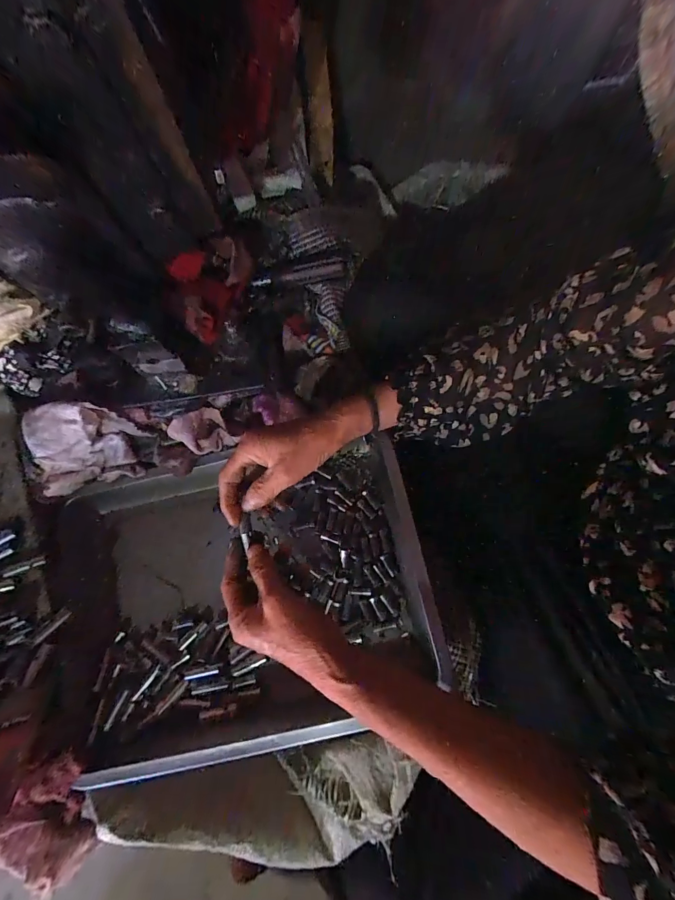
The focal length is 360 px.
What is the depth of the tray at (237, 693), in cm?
38.1
